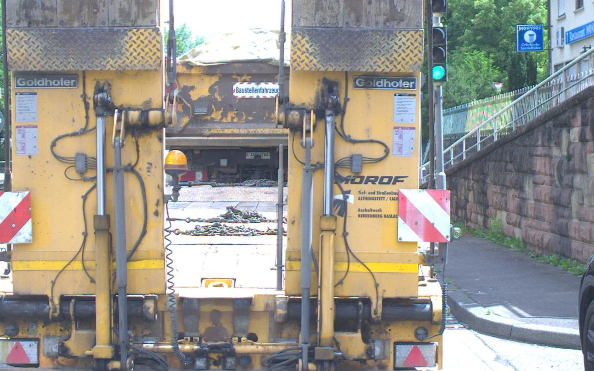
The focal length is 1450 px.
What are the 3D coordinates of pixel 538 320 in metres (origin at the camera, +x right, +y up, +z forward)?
(1.93, -1.08, 11.73)

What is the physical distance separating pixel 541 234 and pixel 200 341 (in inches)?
396

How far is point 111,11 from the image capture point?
7.52m

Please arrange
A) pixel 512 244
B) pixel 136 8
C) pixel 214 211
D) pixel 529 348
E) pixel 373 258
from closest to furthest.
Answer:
pixel 136 8 → pixel 373 258 → pixel 529 348 → pixel 214 211 → pixel 512 244

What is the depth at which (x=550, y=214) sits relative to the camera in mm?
16621

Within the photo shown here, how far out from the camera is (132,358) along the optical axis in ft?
25.3

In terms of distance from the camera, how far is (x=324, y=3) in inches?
299

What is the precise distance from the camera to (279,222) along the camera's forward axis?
39.7ft

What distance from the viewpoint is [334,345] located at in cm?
764

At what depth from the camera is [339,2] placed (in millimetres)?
7618

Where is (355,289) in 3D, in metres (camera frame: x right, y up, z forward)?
(0.31, -0.55, 7.75)

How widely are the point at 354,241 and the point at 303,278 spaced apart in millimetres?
368

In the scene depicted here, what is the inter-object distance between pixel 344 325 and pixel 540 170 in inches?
385

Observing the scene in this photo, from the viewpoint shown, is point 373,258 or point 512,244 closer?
point 373,258

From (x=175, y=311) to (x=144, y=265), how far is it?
36 cm

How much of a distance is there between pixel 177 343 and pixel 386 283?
3.93 ft

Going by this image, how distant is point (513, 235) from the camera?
19.1 m

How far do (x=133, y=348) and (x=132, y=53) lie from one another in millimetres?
1556

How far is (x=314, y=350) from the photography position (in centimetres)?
772

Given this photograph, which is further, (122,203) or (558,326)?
(558,326)

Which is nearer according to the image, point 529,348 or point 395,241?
point 395,241

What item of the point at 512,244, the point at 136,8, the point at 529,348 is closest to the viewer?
the point at 136,8

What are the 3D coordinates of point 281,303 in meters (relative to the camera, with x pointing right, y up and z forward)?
(-0.09, -0.64, 7.95)
